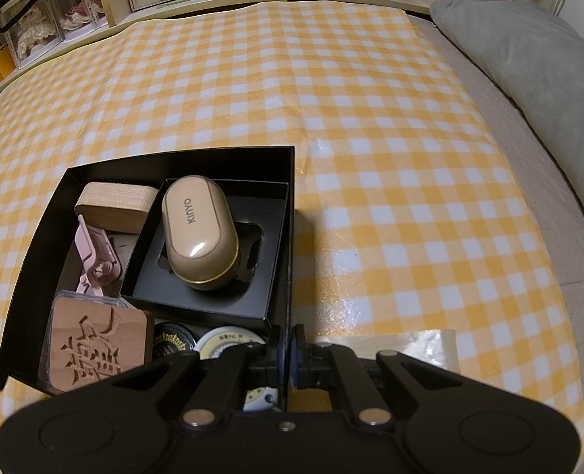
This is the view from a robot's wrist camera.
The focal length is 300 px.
- depth excess of the point at column 479, row 220 over the smaller black inner tray at column 219, row 308 (mm): 64
- measured distance the point at column 355, row 160 to the point at column 280, row 64 (mm): 186
- estimated depth of the yellow-and-white checked cloth at column 364, row 119 (mm): 296
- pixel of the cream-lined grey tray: no cream-lined grey tray visible
- depth at the point at column 284, row 11 (mm): 421
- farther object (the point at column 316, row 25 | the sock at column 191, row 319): not in frame
